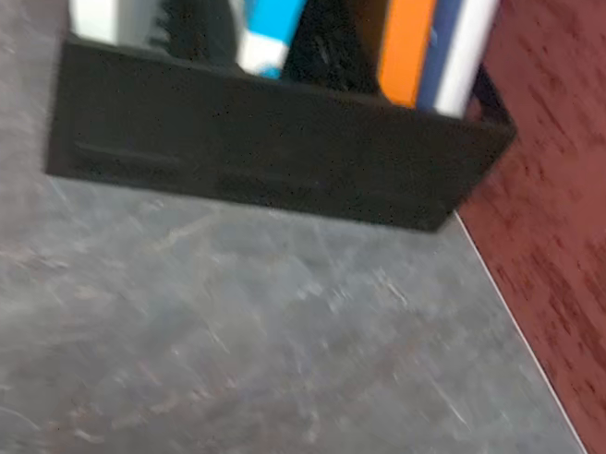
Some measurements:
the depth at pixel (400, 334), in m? 0.363m
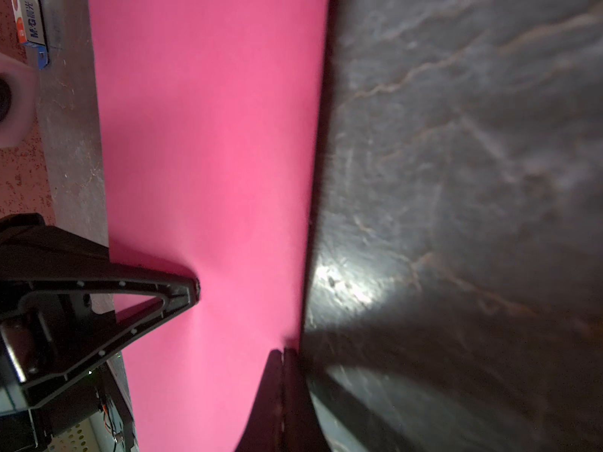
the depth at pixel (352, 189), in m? 0.069m
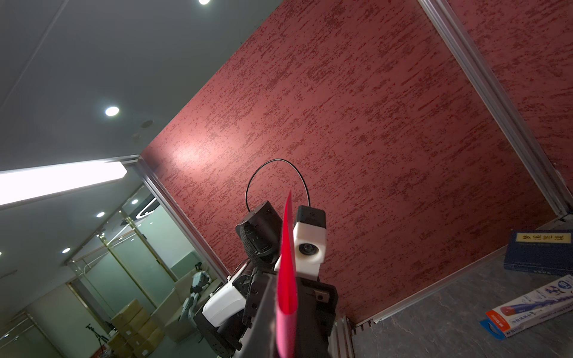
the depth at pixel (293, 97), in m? 0.644m
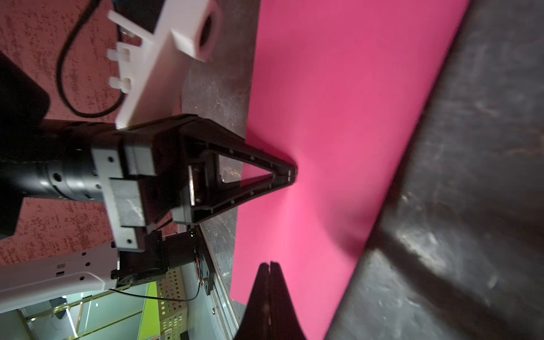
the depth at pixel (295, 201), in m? 0.135m
